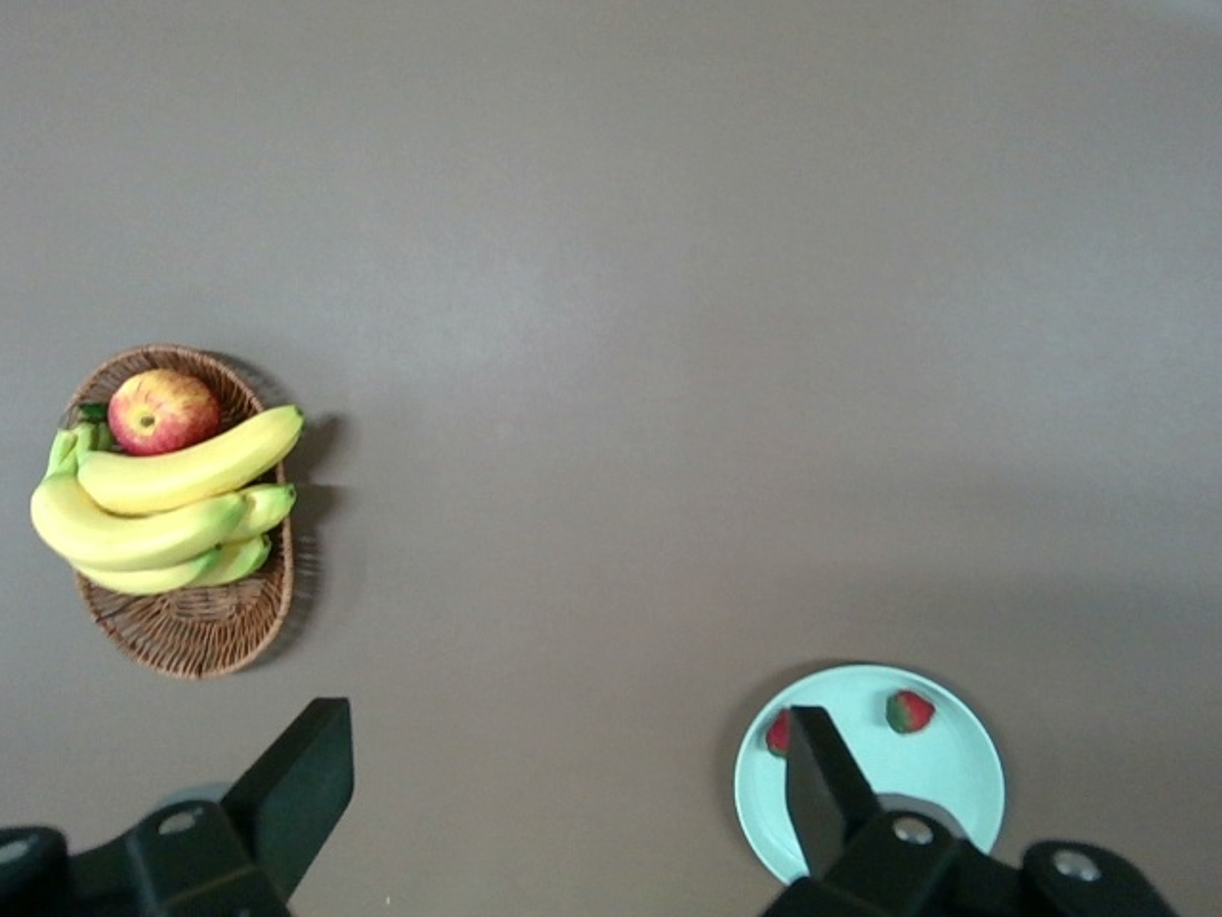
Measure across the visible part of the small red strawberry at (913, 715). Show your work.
Real size ≈ 3.2 cm
Opposite edges: (887, 703), (928, 723)
Apparent size = sqrt((928 - 887)^2 + (723 - 703)^2) = 46 px
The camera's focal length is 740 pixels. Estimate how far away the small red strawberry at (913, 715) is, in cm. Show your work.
Distance = focal length * real size / apparent size = 740 * 3.2 / 46 = 51.5 cm
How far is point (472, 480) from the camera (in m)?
0.603
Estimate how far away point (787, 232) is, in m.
0.548
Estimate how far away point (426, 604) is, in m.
0.621
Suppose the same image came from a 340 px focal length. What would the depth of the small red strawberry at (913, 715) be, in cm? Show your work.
Distance = focal length * real size / apparent size = 340 * 3.2 / 46 = 23.7 cm
